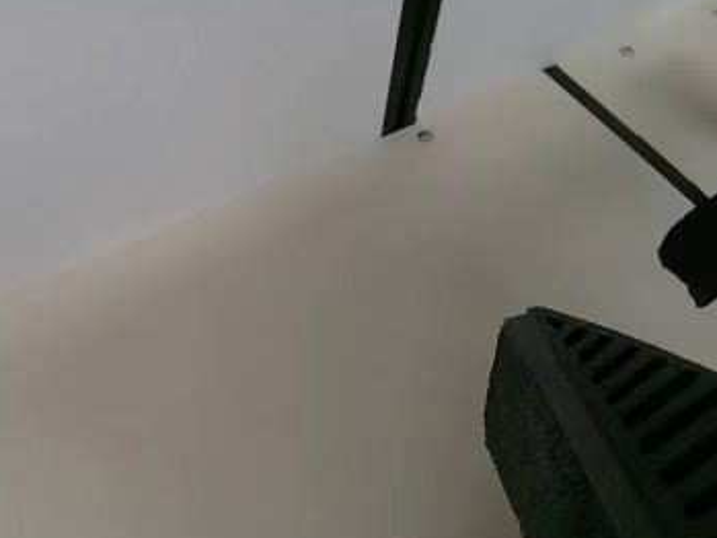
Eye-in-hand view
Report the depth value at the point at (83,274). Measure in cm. 63.9 cm.
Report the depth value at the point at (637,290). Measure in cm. 68.2 cm.
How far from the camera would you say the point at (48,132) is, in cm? 52.7 cm.
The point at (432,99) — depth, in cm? 76.0 cm.
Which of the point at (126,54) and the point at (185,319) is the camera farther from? The point at (185,319).
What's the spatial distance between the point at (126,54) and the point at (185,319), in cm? 21.2 cm.
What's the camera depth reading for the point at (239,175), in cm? 68.1 cm.
